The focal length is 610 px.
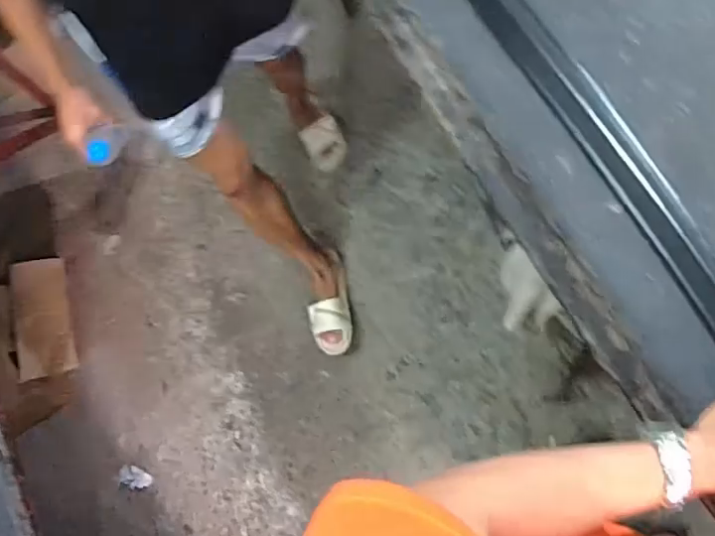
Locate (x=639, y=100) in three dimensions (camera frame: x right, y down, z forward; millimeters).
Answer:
(284, -176, 566)

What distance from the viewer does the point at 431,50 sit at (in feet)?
2.189

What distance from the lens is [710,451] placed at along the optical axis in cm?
41.9

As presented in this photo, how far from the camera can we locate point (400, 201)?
148.7 centimetres

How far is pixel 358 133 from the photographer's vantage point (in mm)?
1556

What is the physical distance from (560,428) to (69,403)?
1.245 metres

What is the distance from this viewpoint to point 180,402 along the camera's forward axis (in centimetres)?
152.6

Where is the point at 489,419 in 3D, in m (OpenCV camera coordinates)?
(0.279, 0.335, 1.299)

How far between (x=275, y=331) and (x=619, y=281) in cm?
104.9

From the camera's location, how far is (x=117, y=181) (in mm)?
1707

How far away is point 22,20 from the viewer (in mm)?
726

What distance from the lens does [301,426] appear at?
1.408 metres

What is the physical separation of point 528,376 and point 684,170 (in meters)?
0.862

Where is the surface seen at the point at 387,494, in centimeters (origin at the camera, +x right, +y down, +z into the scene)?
(1.0, 11.3, 29.6)

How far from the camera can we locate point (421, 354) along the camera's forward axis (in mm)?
1373
